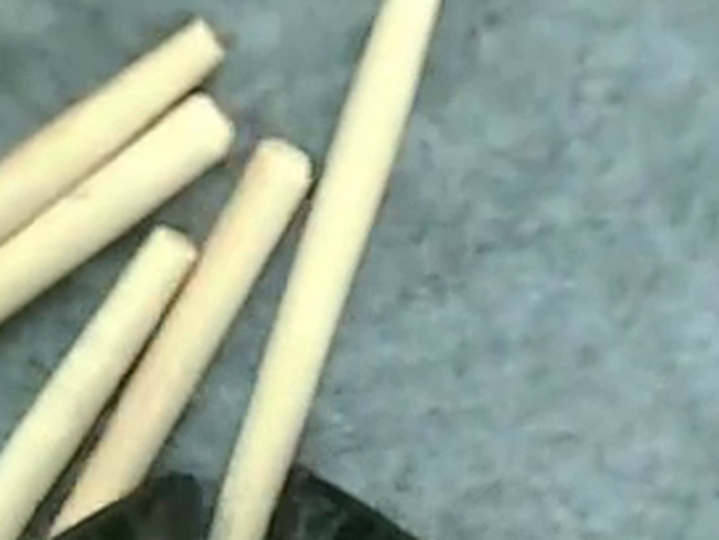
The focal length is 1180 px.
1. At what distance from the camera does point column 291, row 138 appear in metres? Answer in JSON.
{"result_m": 0.103}
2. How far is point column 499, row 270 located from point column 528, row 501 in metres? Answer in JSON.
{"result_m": 0.025}
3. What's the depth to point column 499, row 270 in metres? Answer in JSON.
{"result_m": 0.109}
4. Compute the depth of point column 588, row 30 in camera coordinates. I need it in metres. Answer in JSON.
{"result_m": 0.101}
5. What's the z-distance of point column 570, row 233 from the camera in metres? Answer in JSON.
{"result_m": 0.108}
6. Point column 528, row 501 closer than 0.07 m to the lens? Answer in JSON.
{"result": false}
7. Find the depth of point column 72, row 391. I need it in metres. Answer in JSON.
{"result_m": 0.108}
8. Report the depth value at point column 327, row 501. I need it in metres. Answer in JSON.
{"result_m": 0.110}
